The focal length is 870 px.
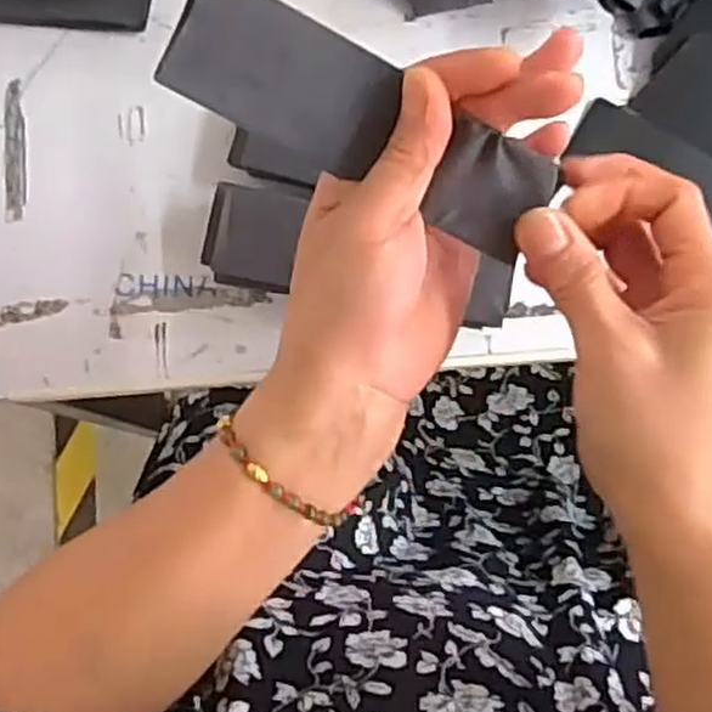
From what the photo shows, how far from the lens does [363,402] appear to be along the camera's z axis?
1.084 feet

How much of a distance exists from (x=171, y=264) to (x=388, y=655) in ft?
0.751

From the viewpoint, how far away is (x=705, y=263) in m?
0.310

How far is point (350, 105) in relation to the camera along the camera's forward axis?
313 millimetres

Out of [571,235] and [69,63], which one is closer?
[571,235]

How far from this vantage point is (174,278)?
18.45 inches

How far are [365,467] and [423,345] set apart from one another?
0.174 feet

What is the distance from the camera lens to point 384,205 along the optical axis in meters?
0.306

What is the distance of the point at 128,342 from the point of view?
464 millimetres

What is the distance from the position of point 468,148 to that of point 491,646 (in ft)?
0.781

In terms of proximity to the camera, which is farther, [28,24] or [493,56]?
[28,24]

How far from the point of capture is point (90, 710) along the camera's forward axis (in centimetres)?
35.3

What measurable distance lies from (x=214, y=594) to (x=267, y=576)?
0.022 metres

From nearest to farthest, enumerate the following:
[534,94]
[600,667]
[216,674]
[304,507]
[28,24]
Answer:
[534,94] < [304,507] < [216,674] < [600,667] < [28,24]

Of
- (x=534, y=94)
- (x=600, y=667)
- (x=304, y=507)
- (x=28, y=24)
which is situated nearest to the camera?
(x=534, y=94)

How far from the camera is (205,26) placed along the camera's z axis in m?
0.298

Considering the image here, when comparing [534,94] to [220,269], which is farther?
[220,269]

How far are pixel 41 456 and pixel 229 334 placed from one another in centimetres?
95.0

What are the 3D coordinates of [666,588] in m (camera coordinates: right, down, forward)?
(0.117, 0.087, 0.331)

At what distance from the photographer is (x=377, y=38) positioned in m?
0.495

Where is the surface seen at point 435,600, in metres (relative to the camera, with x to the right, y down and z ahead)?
(0.040, 0.124, 0.447)

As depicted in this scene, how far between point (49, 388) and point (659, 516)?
31.1cm

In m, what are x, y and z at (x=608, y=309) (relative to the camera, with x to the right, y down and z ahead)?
(0.090, -0.017, 0.312)
